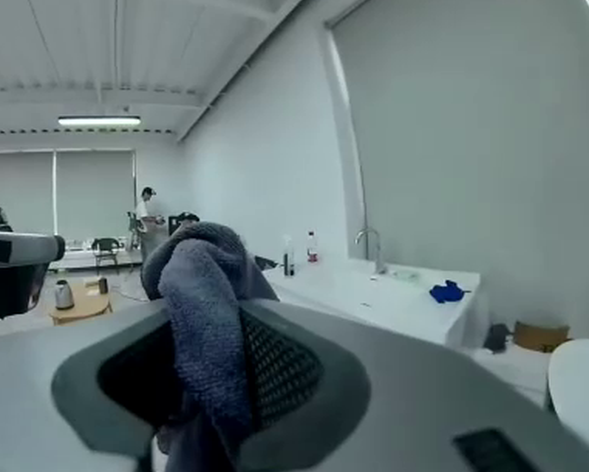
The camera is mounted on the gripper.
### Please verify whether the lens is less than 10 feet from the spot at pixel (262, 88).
Yes.

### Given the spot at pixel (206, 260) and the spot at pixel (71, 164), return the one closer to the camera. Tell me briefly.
That's the spot at pixel (206, 260).

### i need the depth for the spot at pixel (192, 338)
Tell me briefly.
0.3 feet or so.

